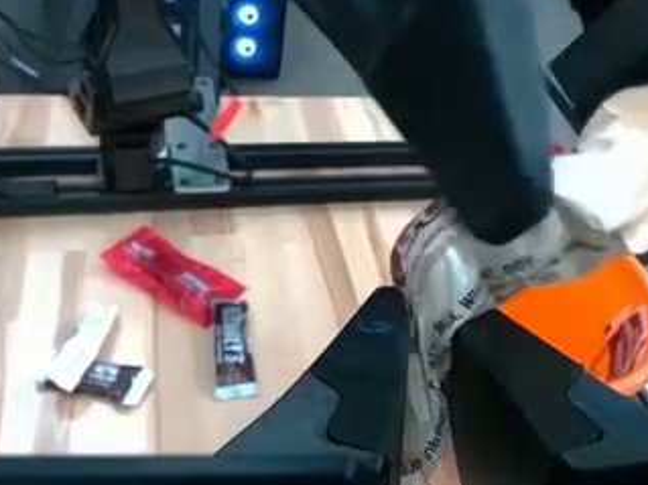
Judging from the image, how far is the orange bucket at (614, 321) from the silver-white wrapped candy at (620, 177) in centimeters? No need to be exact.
about 39 cm
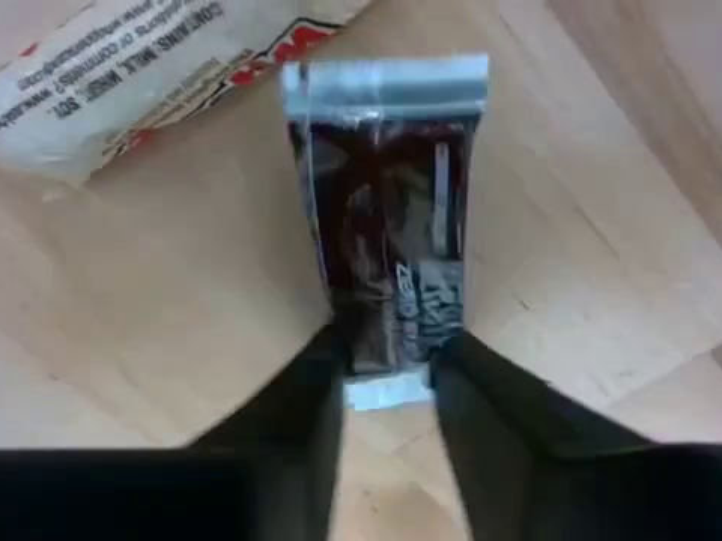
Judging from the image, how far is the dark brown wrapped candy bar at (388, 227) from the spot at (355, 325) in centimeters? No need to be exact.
about 2 cm
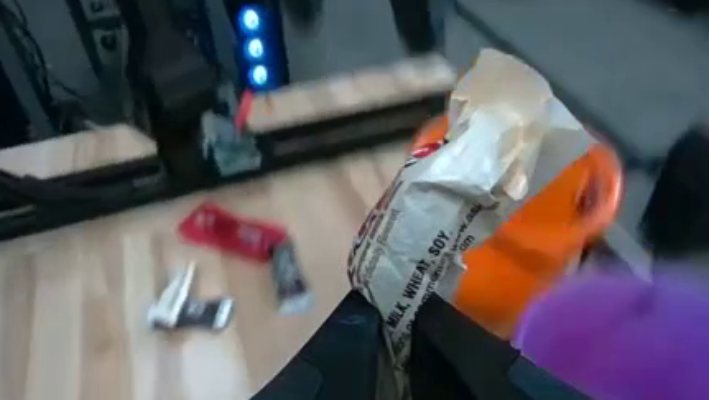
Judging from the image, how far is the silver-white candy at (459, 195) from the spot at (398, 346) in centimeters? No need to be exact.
about 3 cm
